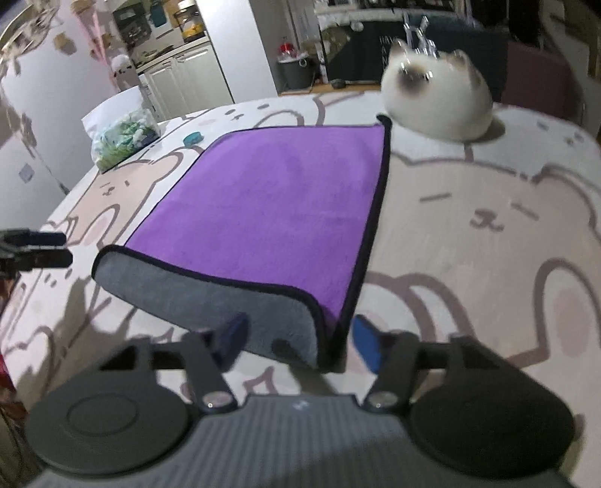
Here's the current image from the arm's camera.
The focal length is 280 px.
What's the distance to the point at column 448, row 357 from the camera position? 2.8in or so.
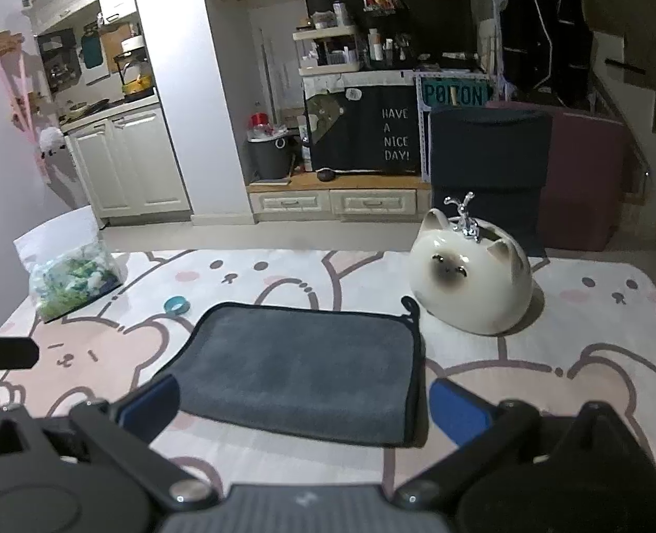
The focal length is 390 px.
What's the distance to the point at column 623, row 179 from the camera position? 66.4in or so.
